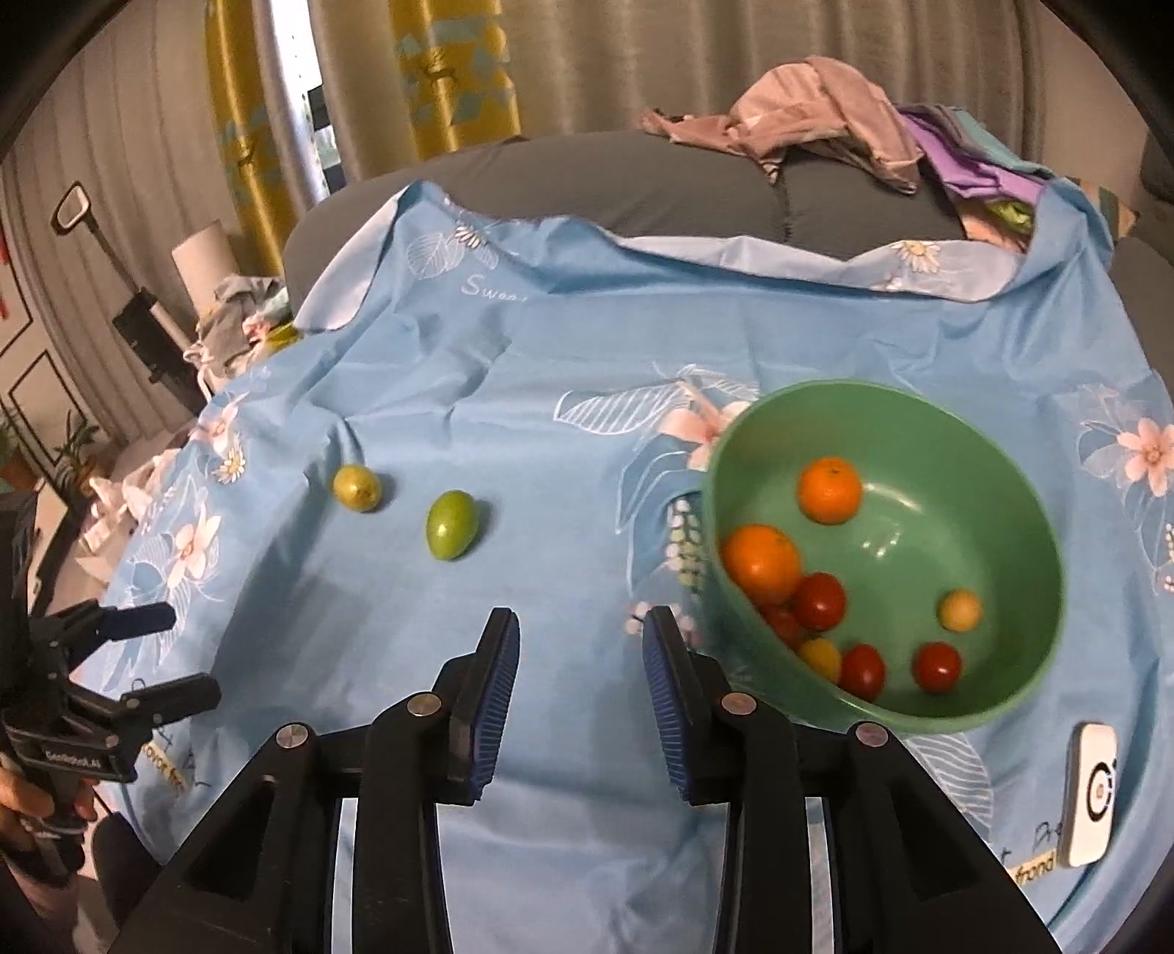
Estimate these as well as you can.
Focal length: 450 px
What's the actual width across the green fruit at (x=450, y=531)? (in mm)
33 mm
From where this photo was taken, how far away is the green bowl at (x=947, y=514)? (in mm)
223 mm
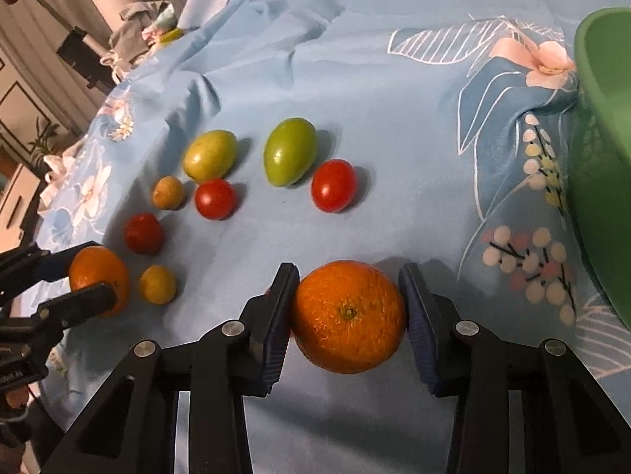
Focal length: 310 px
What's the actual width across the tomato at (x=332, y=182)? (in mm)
24 mm
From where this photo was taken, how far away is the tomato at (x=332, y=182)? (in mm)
161 mm
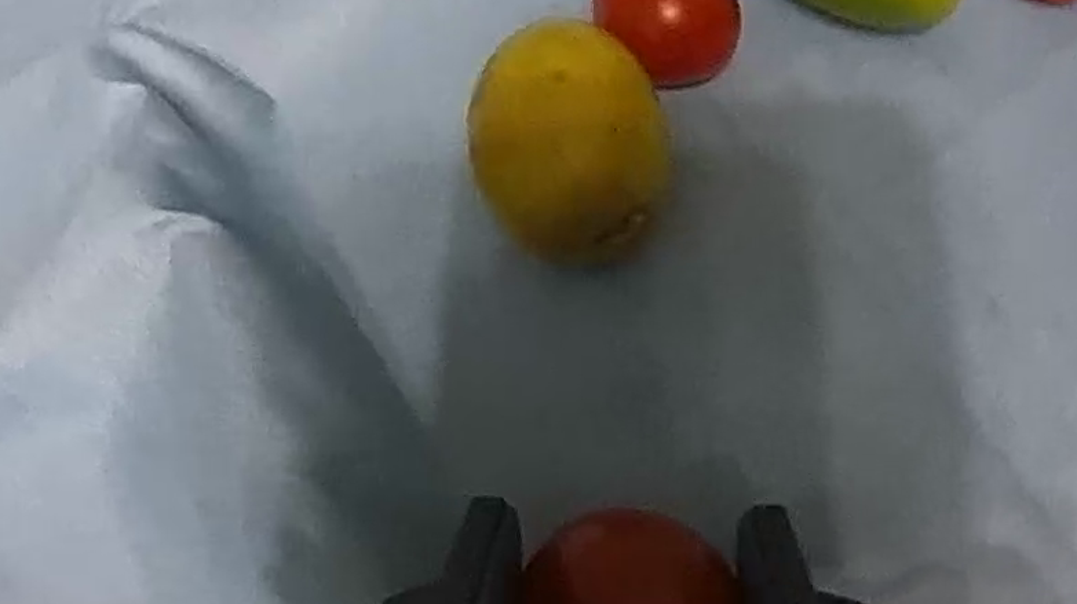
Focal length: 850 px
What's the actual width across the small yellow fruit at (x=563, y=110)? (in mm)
32 mm
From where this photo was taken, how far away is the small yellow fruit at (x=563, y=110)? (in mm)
131 mm
